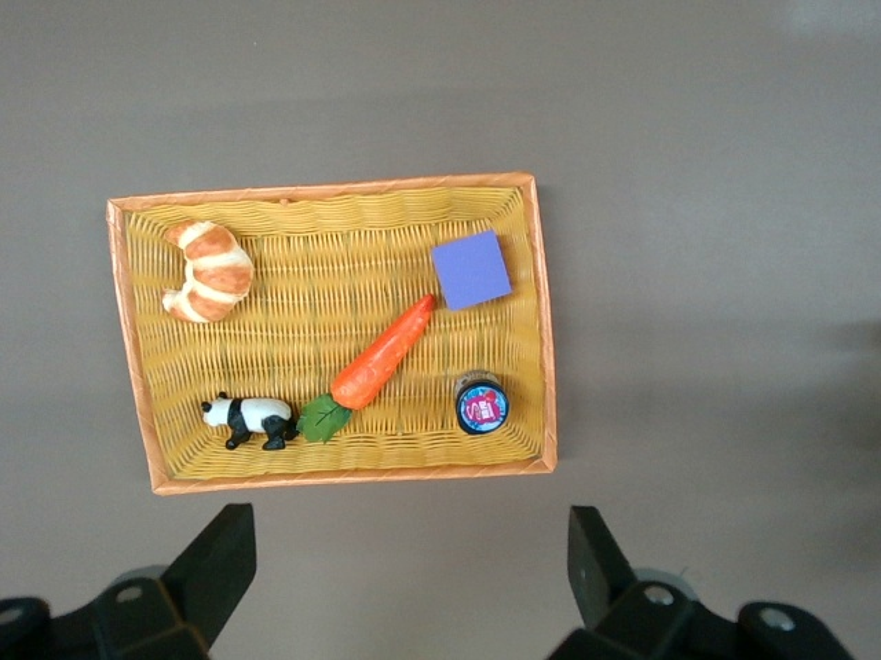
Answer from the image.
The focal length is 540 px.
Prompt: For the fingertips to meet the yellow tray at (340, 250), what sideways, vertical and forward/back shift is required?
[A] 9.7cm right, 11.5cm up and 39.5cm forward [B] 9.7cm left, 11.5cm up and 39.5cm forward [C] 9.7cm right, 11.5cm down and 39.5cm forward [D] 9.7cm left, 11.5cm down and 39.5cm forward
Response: [B] 9.7cm left, 11.5cm up and 39.5cm forward

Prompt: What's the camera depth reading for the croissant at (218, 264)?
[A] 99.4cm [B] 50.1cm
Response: [B] 50.1cm

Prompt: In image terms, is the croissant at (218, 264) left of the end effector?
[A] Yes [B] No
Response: [A] Yes

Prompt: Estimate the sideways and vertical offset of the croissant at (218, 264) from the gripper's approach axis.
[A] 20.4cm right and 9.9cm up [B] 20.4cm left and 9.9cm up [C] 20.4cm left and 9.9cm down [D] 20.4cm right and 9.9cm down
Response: [B] 20.4cm left and 9.9cm up

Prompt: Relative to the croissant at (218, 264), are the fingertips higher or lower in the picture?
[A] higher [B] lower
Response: [B] lower

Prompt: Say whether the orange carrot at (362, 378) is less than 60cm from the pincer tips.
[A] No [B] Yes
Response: [B] Yes

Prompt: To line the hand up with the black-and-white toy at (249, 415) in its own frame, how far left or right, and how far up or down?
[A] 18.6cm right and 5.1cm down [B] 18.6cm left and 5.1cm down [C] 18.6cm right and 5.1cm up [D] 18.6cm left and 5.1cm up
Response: [B] 18.6cm left and 5.1cm down

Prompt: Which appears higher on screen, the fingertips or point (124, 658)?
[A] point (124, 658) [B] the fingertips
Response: [B] the fingertips

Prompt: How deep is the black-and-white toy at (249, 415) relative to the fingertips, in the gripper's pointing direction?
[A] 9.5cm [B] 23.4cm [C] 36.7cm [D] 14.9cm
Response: [C] 36.7cm

